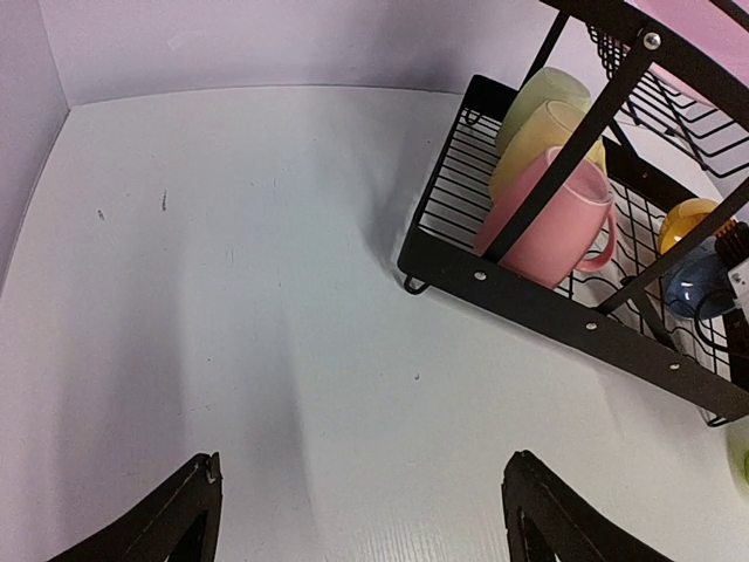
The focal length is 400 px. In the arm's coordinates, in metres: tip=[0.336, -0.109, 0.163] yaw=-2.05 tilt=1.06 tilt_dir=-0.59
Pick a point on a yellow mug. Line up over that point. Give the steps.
Yellow mug: at (552, 123)
Going straight down, the gripper lands at: (313, 500)
Error right in the picture ≈ 0.157 m
Error up in the picture ≈ 0.248 m
Picture right, in the arm's axes = (cos(yaw), sin(yaw)) = (cos(-2.05), sin(-2.05)) = (-0.461, -0.887)
Picture up, in the arm's axes = (-sin(yaw), cos(yaw)) = (0.887, -0.461)
Move = error right × picture right + error up × picture up = 0.157 × (-0.461, -0.887) + 0.248 × (0.887, -0.461) = (0.148, -0.254) m
New position = tip + move = (0.336, -0.109) + (0.148, -0.254) = (0.484, -0.363) m
Length of the move = √(0.148² + (-0.254)²) = 0.294 m
Lined up to begin with (within 0.02 m)? 0.294 ≥ 0.02, so no
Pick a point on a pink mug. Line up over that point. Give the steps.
Pink mug: at (552, 248)
Going straight down, the gripper lands at: (313, 500)
Error right in the picture ≈ 0.143 m
Error up in the picture ≈ 0.149 m
Picture right, in the arm's axes = (cos(yaw), sin(yaw)) = (cos(-2.05), sin(-2.05)) = (-0.461, -0.887)
Picture up, in the arm's axes = (-sin(yaw), cos(yaw)) = (0.887, -0.461)
Move = error right × picture right + error up × picture up = 0.143 × (-0.461, -0.887) + 0.149 × (0.887, -0.461) = (0.066, -0.196) m
New position = tip + move = (0.336, -0.109) + (0.066, -0.196) = (0.402, -0.305) m
Length of the move = √(0.066² + (-0.196)²) = 0.207 m
Lined up to begin with (within 0.02 m)? 0.207 ≥ 0.02, so no
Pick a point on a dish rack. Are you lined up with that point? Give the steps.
Dish rack: at (604, 303)
Going straight down, the gripper lands at: (313, 500)
Error right in the picture ≈ 0.186 m
Error up in the picture ≈ 0.115 m
Picture right, in the arm's axes = (cos(yaw), sin(yaw)) = (cos(-2.05), sin(-2.05)) = (-0.461, -0.887)
Picture up, in the arm's axes = (-sin(yaw), cos(yaw)) = (0.887, -0.461)
Move = error right × picture right + error up × picture up = 0.186 × (-0.461, -0.887) + 0.115 × (0.887, -0.461) = (0.016, -0.218) m
New position = tip + move = (0.336, -0.109) + (0.016, -0.218) = (0.352, -0.327) m
Length of the move = √(0.016² + (-0.218)²) = 0.219 m
Lined up (within 0.02 m)? 0.219 ≥ 0.02, so no
